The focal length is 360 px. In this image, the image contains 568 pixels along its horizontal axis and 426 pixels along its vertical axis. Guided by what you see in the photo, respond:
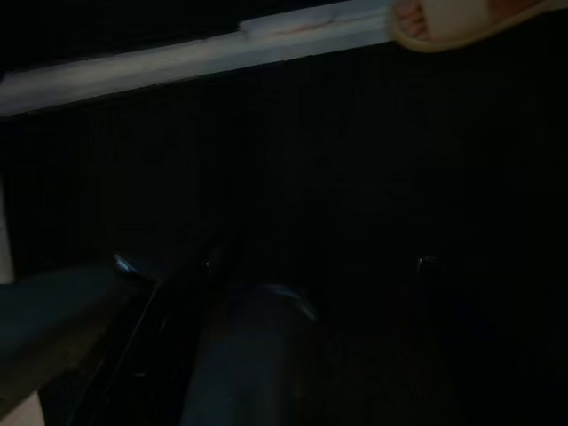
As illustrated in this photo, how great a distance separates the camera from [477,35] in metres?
0.581

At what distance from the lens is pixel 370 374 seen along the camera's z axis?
0.620 meters

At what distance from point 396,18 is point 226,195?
1.359 ft

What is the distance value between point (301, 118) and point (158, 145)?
0.857 ft

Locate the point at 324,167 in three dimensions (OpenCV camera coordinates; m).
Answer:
(0.070, -0.070, 0.628)

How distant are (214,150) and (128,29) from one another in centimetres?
26.9

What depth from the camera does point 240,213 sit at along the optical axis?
0.638 meters

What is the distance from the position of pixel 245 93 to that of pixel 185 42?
141mm

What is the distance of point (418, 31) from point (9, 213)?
801 mm

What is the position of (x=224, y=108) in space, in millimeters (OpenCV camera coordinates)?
(-108, -175, 639)

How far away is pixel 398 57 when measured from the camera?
61.6 cm

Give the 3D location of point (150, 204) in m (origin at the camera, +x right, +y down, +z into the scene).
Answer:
(-0.242, -0.004, 0.648)

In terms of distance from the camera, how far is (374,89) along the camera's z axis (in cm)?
61.8

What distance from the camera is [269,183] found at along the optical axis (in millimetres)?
635

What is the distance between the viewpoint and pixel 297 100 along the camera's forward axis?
63.0 cm

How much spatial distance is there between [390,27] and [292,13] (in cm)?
17.1

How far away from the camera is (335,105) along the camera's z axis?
624mm

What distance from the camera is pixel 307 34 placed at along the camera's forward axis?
2.044 feet
